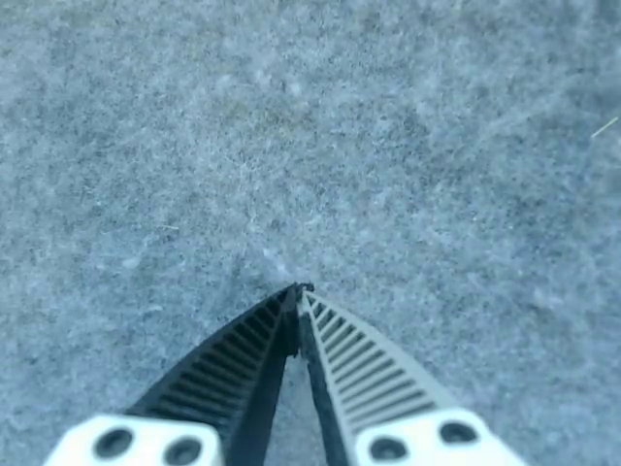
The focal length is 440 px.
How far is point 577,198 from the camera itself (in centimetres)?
12.4

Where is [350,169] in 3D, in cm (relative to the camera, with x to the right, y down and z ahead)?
(1.3, -2.0, 13.7)

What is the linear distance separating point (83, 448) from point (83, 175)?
0.358ft

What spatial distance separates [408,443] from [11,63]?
18.6cm

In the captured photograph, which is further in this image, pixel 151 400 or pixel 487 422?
pixel 487 422

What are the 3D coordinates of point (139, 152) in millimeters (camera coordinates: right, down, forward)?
(-59, -27, 151)

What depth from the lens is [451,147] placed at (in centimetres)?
13.1

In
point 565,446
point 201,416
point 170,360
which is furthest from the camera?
point 170,360

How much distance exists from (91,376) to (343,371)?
0.10 metres

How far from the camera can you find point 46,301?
15.3 centimetres

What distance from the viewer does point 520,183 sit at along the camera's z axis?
127mm

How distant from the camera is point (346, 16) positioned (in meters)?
0.14

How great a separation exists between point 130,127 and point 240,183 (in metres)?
0.04

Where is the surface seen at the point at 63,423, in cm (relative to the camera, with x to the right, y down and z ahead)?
(-8.3, 6.5, 14.8)

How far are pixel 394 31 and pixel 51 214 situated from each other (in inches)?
5.18

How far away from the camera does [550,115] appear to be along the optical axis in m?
0.13

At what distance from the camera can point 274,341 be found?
0.11 metres

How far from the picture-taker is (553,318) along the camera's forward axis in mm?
122

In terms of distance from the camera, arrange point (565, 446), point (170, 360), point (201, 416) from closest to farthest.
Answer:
point (201, 416) < point (565, 446) < point (170, 360)

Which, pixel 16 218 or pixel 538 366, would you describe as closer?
pixel 538 366

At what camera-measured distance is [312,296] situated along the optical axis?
4.86 inches
